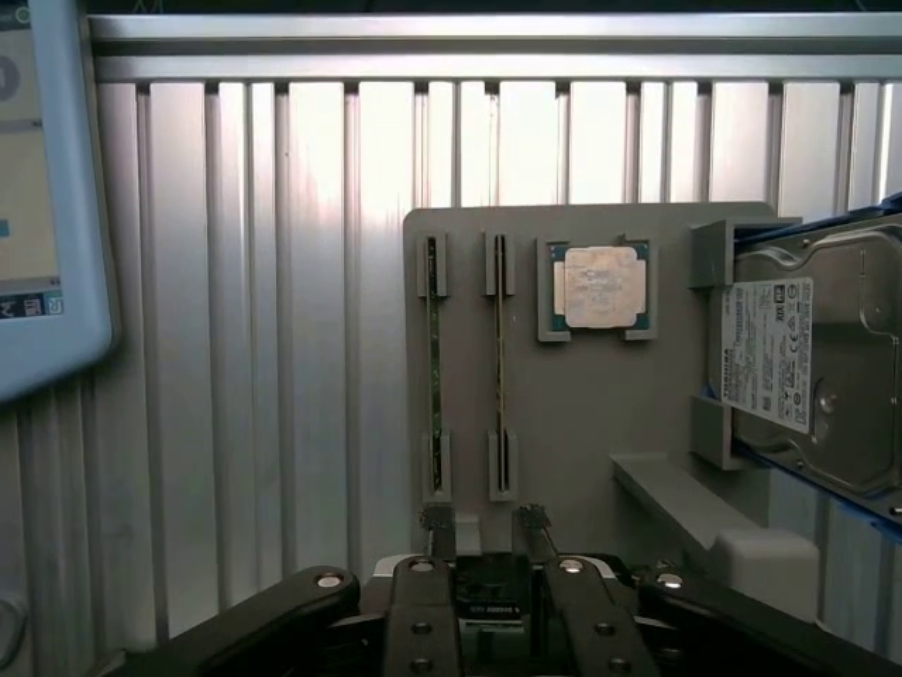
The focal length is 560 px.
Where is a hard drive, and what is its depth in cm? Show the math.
Position in the image: (812, 306)
Endpoints: (810, 232), (810, 478)
Span in pixels = 478 - 232 = 246 px
Actual span ~ 9.9 cm
Distance = focal length * actual span / span in pixels = 560 * 9.9 / 246 = 22.5 cm
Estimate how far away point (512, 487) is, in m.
0.299
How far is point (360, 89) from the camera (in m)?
0.314
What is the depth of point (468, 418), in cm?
31.5
